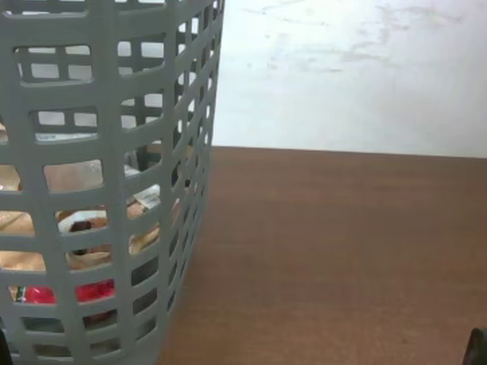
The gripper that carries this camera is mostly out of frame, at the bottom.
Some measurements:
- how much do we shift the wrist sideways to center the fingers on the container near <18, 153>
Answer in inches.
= left: 3.5
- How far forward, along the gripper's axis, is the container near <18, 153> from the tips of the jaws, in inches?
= 3.5
